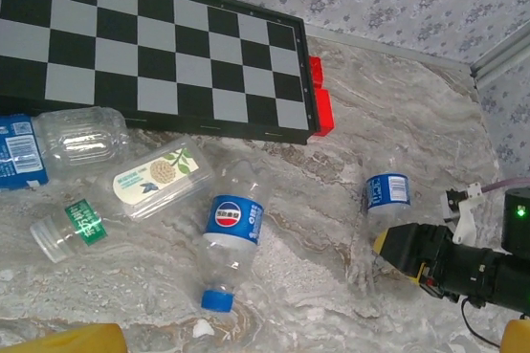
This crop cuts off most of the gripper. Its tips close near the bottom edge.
### Compute the distance along the gripper's forward axis from the finger tips to the checkerboard near column 158, row 54. Report lengths in centimeters.
about 37.2cm

### quick one: wrist camera frame, up or down for the fingers to point at the checkerboard near column 158, row 54
up

